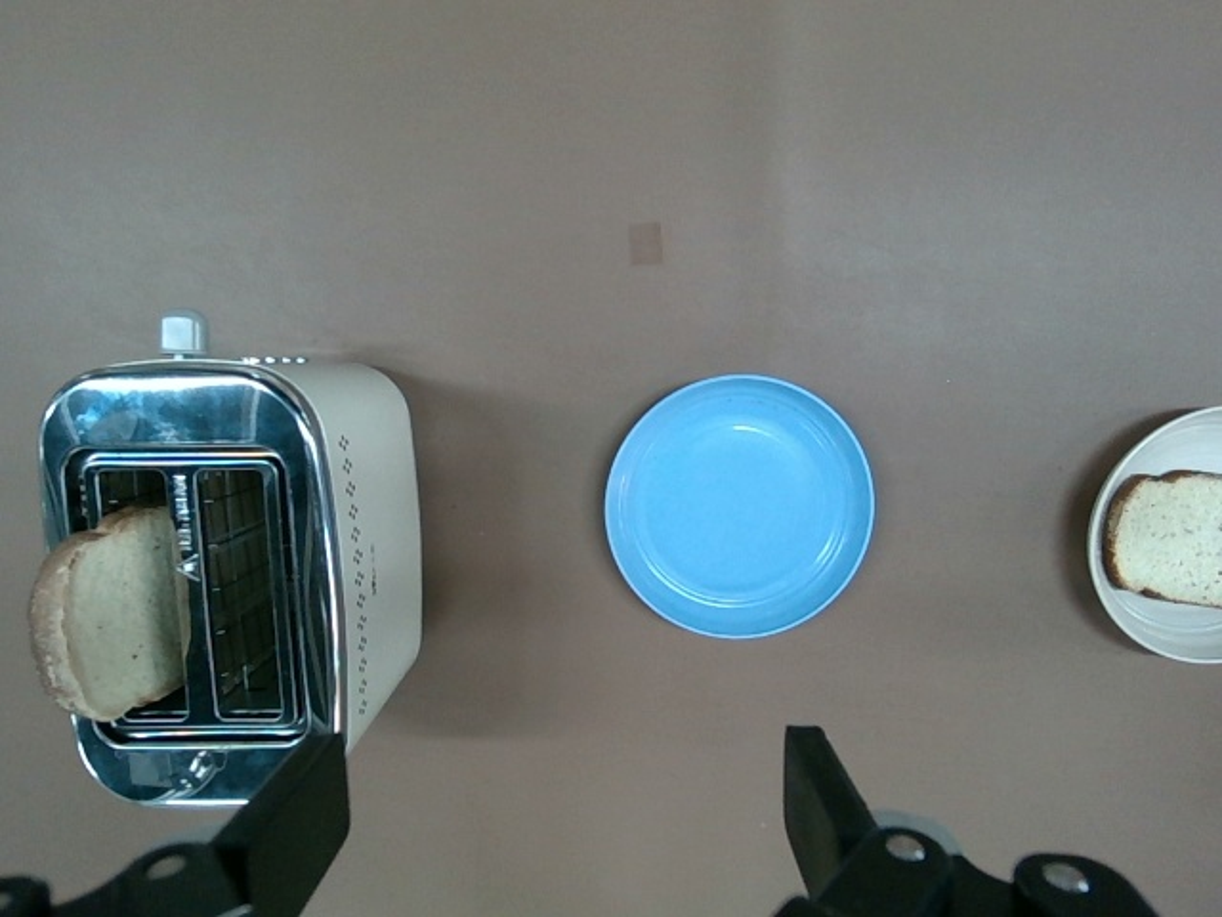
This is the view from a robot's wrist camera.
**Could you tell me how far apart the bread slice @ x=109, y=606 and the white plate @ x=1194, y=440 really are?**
28.2 inches

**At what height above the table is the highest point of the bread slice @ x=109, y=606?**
9.0 inches

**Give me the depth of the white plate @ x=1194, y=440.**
21.6 inches

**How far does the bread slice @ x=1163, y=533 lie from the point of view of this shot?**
21.6 inches

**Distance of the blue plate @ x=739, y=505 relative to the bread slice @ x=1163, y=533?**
12.5 inches

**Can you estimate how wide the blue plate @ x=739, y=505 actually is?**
7.8 inches

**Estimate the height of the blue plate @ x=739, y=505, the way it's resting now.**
0.7 inches

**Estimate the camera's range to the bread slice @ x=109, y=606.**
14.6 inches

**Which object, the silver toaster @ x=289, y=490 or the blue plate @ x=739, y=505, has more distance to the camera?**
the blue plate

